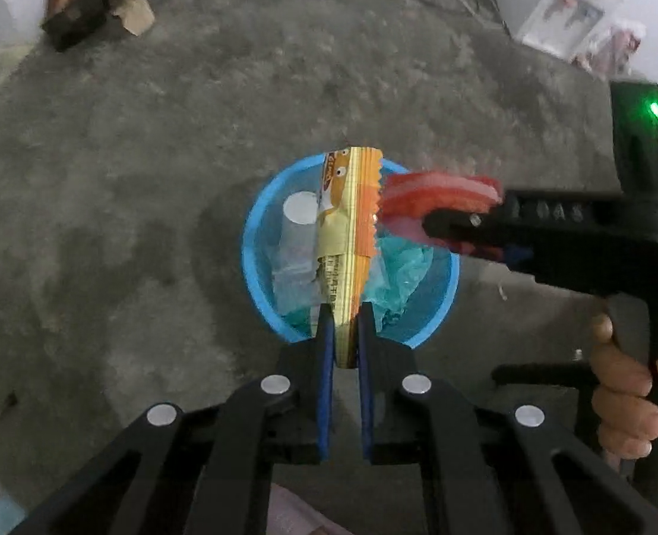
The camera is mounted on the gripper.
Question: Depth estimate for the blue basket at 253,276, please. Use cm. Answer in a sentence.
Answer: The distance from the camera to the blue basket at 253,276 is 38.3 centimeters.

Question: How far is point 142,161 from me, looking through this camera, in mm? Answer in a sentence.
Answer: The estimated depth of point 142,161 from the camera is 611 millimeters.

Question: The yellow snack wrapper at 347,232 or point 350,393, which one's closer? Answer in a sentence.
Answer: Between the yellow snack wrapper at 347,232 and point 350,393, the nearer to the camera turns out to be the yellow snack wrapper at 347,232.

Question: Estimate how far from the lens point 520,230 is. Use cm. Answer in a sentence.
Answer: The camera sees point 520,230 at a depth of 14.4 centimeters.

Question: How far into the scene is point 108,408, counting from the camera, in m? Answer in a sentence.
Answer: The range from the camera to point 108,408 is 0.505 meters.

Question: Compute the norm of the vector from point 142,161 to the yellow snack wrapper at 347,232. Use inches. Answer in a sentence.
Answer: The Euclidean distance from point 142,161 to the yellow snack wrapper at 347,232 measures 24.8 inches.

